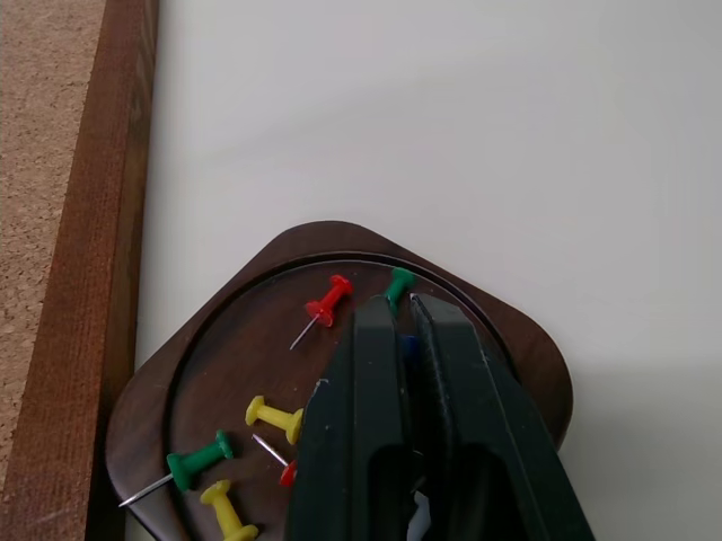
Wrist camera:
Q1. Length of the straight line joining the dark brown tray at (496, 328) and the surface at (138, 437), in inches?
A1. About 3.6 inches.

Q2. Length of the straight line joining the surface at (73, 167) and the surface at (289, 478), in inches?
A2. About 4.9 inches.

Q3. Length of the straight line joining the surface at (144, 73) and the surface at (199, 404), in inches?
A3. About 5.8 inches.

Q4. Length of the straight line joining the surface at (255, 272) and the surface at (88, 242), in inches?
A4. About 2.0 inches.

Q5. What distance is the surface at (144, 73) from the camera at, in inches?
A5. About 7.3 inches.

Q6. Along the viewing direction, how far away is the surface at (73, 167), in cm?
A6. About 14.8 centimetres.

